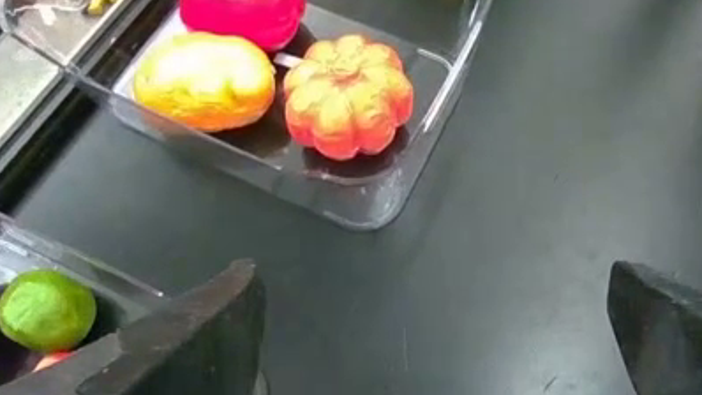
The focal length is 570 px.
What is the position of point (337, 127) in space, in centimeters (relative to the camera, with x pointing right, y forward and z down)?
(-0.7, 34.2, -4.2)

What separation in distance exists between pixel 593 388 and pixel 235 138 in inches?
11.00

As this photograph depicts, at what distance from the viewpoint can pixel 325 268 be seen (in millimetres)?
364

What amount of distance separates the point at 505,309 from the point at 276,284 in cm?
14.2

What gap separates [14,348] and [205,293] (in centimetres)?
33.3

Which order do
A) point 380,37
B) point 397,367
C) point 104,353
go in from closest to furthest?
point 104,353 → point 397,367 → point 380,37

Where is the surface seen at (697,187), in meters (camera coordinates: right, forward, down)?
(0.228, 0.359, -0.006)

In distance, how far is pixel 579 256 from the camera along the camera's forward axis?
0.351 metres

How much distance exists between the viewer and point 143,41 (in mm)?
439

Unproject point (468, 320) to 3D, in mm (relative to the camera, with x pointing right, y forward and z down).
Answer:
(71, 343, 74)

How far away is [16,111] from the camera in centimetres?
41.4

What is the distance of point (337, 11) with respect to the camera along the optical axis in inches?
17.14

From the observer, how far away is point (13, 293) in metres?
0.328

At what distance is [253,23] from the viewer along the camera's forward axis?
14.87 inches

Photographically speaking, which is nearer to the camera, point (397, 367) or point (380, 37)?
point (397, 367)

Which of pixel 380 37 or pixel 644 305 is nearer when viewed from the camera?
pixel 644 305

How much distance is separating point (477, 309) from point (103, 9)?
0.327 m

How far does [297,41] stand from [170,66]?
0.104m

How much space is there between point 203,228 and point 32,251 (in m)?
0.112

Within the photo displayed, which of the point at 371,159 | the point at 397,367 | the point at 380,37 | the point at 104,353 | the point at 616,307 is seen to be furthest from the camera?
the point at 380,37

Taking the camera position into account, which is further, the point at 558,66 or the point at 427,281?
the point at 558,66

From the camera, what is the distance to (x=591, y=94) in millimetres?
393

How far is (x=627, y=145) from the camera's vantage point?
37.6 cm
